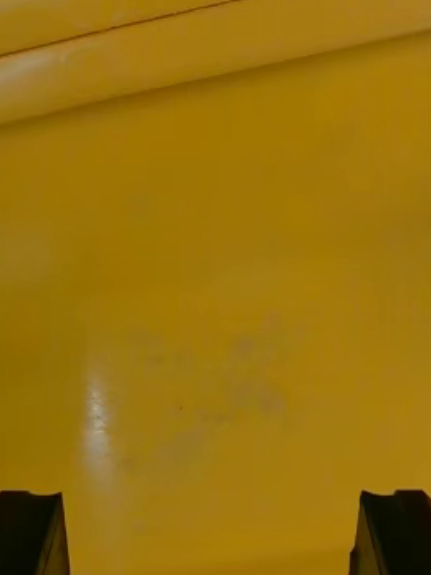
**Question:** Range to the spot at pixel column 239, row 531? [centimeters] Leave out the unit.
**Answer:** 30.6

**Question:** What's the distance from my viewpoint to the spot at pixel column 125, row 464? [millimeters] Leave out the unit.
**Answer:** 288

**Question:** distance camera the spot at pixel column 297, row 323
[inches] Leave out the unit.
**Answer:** 10.0

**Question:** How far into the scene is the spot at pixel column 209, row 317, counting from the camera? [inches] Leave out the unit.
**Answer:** 9.9

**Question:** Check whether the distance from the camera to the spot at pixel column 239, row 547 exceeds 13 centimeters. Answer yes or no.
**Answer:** yes

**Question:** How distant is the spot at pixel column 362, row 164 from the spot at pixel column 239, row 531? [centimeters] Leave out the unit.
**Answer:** 17.5

